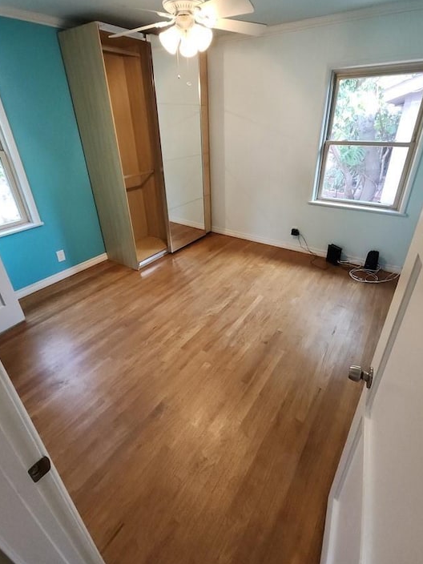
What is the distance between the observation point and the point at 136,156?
142 inches

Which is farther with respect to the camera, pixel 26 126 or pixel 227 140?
pixel 227 140

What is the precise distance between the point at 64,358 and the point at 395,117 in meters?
3.66

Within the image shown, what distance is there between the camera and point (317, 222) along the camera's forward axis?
10.9 feet

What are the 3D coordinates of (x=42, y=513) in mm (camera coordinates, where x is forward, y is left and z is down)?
(766, 427, 582)

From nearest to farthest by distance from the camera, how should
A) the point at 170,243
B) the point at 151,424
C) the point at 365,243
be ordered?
the point at 151,424, the point at 365,243, the point at 170,243

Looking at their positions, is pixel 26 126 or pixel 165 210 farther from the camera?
pixel 165 210

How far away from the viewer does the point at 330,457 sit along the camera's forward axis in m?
1.57

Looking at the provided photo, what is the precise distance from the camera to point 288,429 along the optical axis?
67.3 inches

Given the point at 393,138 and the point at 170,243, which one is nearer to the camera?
the point at 393,138

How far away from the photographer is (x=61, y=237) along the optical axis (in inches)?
122

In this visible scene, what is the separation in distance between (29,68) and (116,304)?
90.0 inches

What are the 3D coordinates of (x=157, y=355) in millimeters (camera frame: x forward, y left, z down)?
(2238, 421, 562)

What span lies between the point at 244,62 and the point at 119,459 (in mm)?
3830

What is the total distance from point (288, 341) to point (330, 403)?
0.58 metres

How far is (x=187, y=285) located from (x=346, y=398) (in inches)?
71.9

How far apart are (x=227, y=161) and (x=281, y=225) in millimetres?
1144

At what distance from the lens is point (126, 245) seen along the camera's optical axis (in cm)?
329

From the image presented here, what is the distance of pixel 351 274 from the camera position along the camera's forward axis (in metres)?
3.11

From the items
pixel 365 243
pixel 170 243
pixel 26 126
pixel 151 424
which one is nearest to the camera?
pixel 151 424

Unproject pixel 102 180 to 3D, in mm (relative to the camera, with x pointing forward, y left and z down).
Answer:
(3033, 1217, -1143)

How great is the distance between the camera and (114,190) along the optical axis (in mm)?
2986

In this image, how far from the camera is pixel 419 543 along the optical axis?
45 cm
